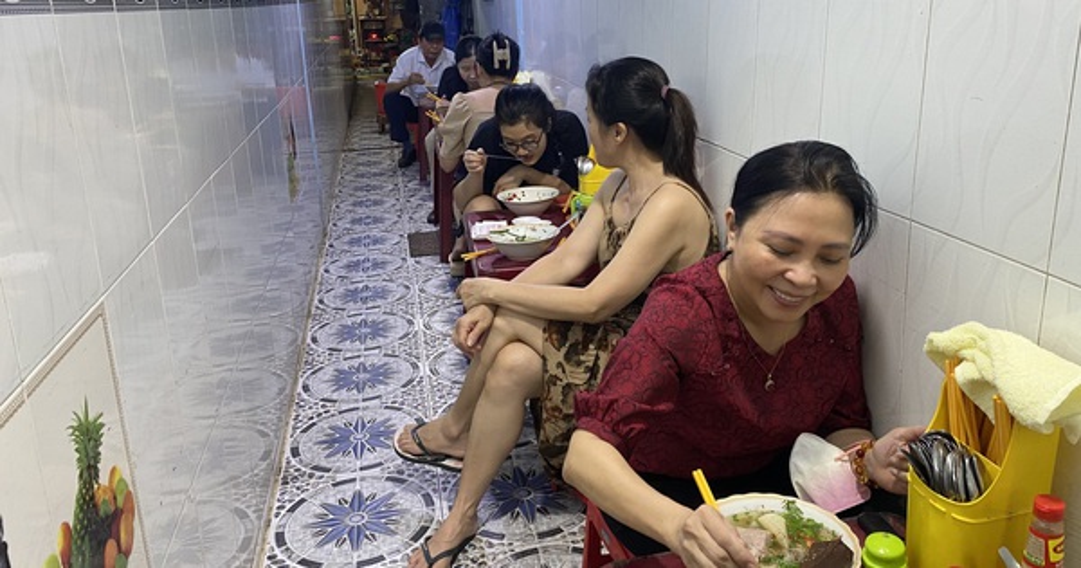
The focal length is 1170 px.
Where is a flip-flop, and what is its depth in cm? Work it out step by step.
Location: (426, 451)
Edge pixels: (395, 433), (460, 471)
Size in pixels = sqrt((460 - 395)^2 + (471 - 433)^2) = 75 px
Real size ≈ 18.2 cm
Distance = focal length * real size / size in pixels = 1170 * 18.2 / 75 = 283.9 cm
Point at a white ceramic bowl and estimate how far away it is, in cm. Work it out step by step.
Location: (523, 240)
Edge pixels: (492, 242), (557, 235)
Size in pixels = sqrt((557 - 492)^2 + (242 - 235)^2) = 65 px
Real size ≈ 15.9 cm
Distance = focal length * real size / size in pixels = 1170 * 15.9 / 65 = 286.2 cm
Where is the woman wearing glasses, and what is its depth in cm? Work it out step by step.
Location: (517, 154)
Edge pixels: (449, 260), (557, 110)
Size in pixels = sqrt((557 - 449)^2 + (260 - 110)^2) = 185 px
Real size ≈ 55.4 cm
Distance = focal length * real size / size in pixels = 1170 * 55.4 / 185 = 350.4 cm
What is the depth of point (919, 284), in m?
1.918
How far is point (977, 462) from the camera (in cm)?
167.3
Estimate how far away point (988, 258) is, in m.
1.777
